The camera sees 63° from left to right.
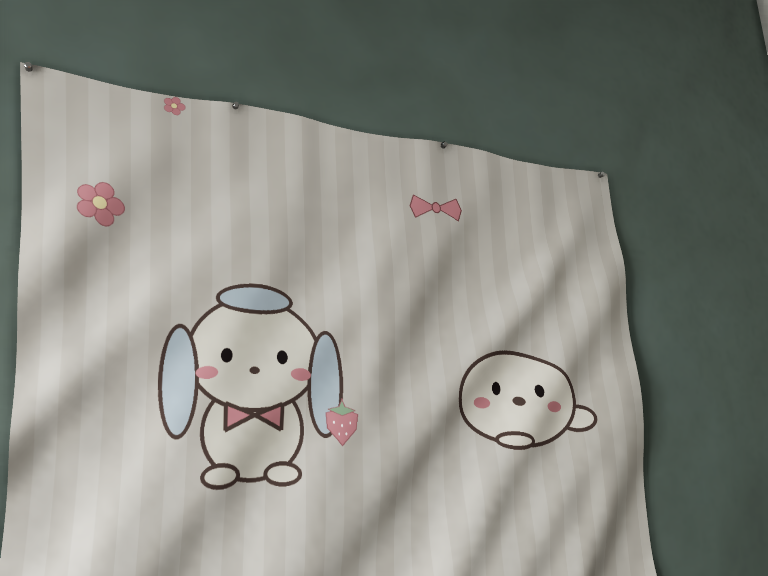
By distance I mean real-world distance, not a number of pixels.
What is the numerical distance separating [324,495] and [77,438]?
410mm

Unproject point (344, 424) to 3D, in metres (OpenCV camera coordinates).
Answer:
(-0.071, 0.246, 1.127)

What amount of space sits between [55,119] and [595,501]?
126.8 cm

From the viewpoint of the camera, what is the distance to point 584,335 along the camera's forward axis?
4.530 feet

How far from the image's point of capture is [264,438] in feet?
3.520

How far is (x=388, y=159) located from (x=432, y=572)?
823mm

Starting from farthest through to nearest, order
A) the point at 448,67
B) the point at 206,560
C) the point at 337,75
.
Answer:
the point at 448,67, the point at 337,75, the point at 206,560

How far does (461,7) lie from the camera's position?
1.541 m

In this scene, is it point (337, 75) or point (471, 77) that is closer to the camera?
point (337, 75)

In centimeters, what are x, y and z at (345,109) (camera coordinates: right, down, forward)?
(-8.3, -38.4, 134.2)

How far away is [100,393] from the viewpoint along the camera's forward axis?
100.1cm

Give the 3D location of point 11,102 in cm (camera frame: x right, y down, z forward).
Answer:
(-65.0, -32.4, 108.9)

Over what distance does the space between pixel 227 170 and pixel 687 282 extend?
1168 mm

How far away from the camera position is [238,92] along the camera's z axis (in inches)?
49.50

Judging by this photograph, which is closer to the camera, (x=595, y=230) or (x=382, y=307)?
(x=382, y=307)

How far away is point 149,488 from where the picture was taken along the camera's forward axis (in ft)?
3.230

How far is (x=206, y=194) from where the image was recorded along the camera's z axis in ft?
3.833

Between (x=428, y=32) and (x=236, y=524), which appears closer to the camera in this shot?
(x=236, y=524)

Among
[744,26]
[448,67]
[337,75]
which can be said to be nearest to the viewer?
[337,75]

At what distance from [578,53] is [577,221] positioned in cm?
49.8

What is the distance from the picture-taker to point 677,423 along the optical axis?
147.0 centimetres

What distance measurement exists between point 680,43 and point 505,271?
1.014 metres

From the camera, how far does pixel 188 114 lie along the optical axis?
119.7cm
